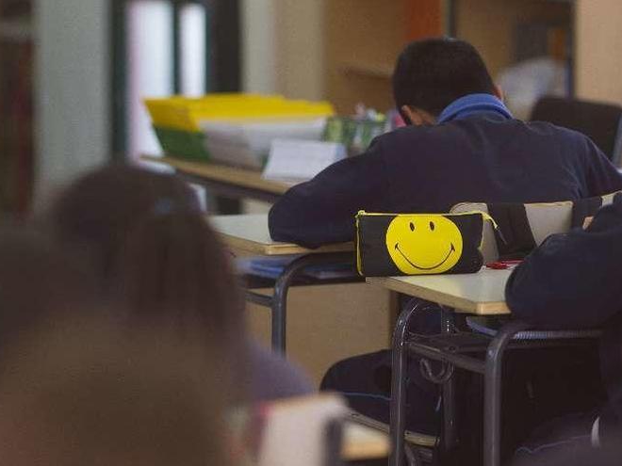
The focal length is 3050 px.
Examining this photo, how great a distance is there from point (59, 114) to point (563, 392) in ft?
27.2

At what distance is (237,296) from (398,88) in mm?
4888

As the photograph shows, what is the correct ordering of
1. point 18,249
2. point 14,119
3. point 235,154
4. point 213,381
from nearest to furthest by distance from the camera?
1. point 213,381
2. point 18,249
3. point 235,154
4. point 14,119

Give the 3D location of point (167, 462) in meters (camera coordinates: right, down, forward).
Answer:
(-0.07, 0.12, 1.56)

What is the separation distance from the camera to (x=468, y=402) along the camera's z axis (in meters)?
6.18

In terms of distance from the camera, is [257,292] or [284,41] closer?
[257,292]

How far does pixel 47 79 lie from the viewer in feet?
46.4

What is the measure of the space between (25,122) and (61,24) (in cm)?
53

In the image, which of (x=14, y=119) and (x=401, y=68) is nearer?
(x=401, y=68)

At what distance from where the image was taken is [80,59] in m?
14.2

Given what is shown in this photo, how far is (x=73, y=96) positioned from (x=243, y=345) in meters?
12.0

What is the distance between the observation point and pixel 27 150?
14.4m

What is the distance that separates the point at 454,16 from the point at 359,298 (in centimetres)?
398

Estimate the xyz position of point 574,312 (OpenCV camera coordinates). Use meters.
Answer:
(0.46, 0.14, 5.27)

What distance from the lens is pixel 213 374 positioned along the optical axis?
1.66 metres

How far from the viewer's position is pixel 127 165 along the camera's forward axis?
326 cm

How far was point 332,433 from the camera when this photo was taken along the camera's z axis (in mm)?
2975

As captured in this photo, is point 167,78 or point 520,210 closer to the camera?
point 520,210

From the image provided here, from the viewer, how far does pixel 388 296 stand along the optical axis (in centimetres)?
852

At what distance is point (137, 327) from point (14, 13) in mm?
12438

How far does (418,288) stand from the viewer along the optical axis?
563cm

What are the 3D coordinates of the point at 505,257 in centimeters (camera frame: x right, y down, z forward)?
(40, 5, 627)

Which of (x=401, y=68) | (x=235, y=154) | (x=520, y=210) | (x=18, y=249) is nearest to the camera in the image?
(x=18, y=249)
